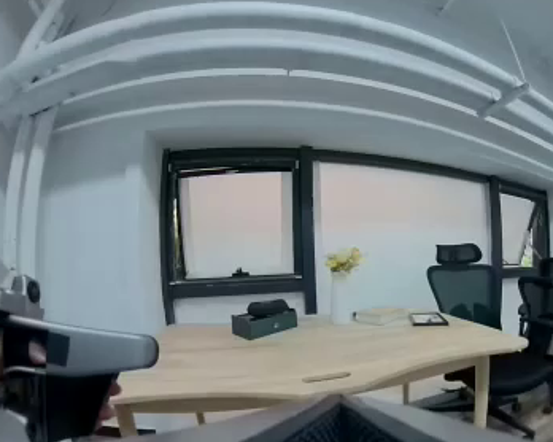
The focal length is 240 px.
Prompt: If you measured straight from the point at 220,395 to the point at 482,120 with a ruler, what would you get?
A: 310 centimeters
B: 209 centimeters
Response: B

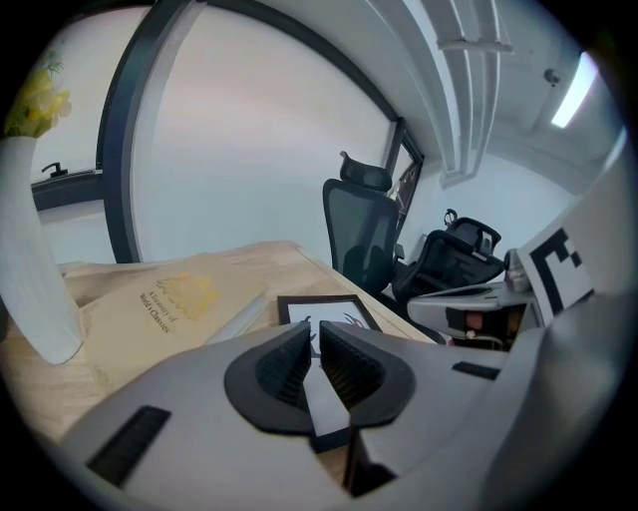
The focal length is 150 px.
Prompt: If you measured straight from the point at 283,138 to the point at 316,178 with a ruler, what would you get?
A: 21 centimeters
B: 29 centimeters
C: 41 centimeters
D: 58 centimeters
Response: B

